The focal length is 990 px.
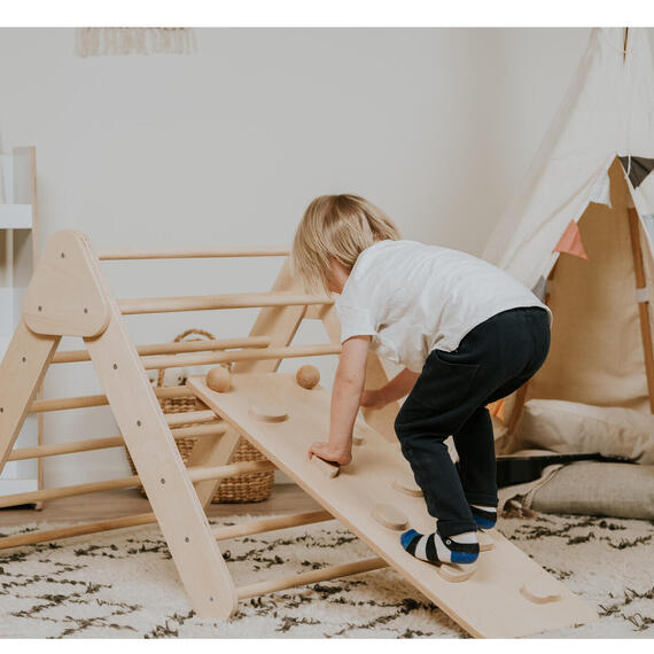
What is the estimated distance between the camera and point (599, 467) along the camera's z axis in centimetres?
271

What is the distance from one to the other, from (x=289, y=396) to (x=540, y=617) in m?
0.75

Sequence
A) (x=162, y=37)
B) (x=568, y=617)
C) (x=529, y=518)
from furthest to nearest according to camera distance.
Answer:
(x=162, y=37) → (x=529, y=518) → (x=568, y=617)

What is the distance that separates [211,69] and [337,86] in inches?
16.0

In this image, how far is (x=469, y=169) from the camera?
130 inches

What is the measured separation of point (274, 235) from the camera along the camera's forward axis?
3190 mm

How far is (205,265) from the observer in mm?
3163

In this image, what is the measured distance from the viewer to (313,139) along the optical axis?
3.20 m

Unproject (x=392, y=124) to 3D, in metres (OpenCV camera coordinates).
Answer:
(0.22, -0.66, 3.25)

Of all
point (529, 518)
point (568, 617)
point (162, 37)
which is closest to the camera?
point (568, 617)

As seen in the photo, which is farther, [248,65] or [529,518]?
[248,65]

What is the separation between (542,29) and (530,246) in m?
1.04

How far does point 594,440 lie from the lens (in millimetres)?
2856

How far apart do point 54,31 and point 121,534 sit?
5.14 feet

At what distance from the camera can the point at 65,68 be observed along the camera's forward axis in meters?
3.05

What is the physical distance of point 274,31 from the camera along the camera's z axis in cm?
316

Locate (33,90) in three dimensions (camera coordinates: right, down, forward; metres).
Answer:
(-0.90, -0.73, 3.04)

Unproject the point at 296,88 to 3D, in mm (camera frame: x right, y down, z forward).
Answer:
(-97, -762, 3180)

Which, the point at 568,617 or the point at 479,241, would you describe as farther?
the point at 479,241

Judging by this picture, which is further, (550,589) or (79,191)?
(79,191)

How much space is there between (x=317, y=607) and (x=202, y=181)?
5.53ft

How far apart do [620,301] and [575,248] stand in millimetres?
577

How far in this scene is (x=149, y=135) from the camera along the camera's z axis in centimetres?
311
